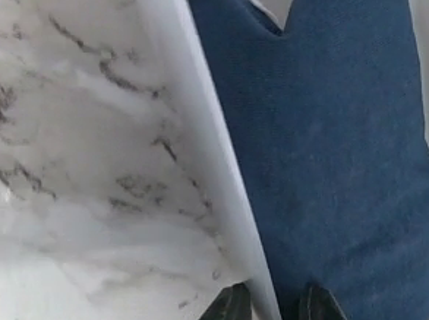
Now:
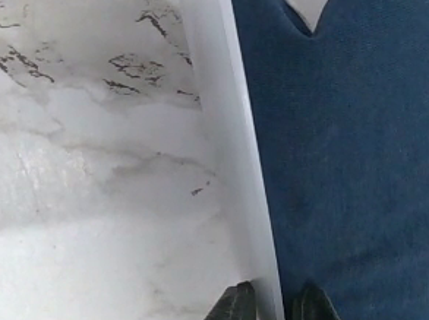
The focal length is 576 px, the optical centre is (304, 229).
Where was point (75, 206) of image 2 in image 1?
[58, 316]
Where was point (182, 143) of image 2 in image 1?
[176, 259]
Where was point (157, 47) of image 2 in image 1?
[166, 170]
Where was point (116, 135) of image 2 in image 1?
[111, 250]
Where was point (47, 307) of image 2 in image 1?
out of view
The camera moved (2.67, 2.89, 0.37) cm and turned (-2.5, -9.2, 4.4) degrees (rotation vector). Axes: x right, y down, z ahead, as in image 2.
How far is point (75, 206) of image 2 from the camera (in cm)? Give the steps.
Same point in image 1: (58, 316)
Lens distortion: small
Without the rotation = (58, 316) rotated by (2.5, 9.2, -4.4) degrees = (168, 301)
Parallax in y = 301 − 206 = 95 px
Pixels from centre = 301 − 229 = 72 px
Depth = (focal length × move down − pixels from centre × move ahead) / parallax = (576 × 2.89 − 72 × 0.37) / 95 = (1664.64 − 26.64) / 95 = 1638 / 95 = 17.2 cm
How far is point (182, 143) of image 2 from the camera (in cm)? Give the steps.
Same point in image 1: (176, 259)
Lens distortion: small
Without the rotation = (176, 259) rotated by (2.5, 9.2, -4.4) degrees = (272, 239)
Parallax in y = 239 − 143 = 96 px
Pixels from centre = 239 − 229 = 10 px
Depth = (focal length × move down − pixels from centre × move ahead) / parallax = (576 × 2.89 − 10 × 0.37) / 96 = (1664.64 − 3.7) / 96 = 1660.94 / 96 = 17.3 cm
